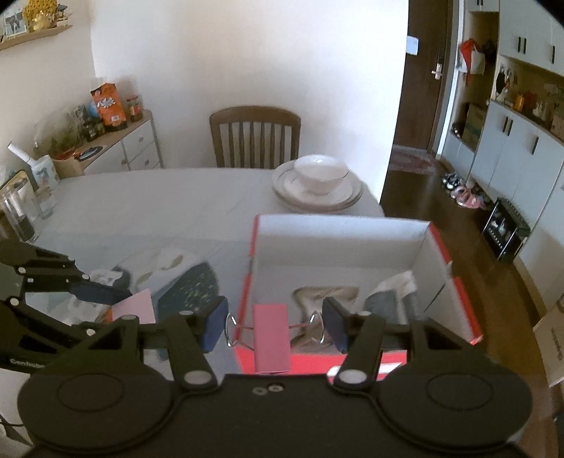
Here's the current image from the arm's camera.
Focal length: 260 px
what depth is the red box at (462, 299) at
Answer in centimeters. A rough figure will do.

26 cm

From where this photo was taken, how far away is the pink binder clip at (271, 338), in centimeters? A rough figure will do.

16 cm

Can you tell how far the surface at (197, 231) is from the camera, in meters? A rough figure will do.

0.52 m

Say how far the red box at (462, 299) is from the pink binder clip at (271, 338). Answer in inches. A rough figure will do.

10 in

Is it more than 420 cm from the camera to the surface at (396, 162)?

no

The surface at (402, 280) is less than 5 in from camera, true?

no

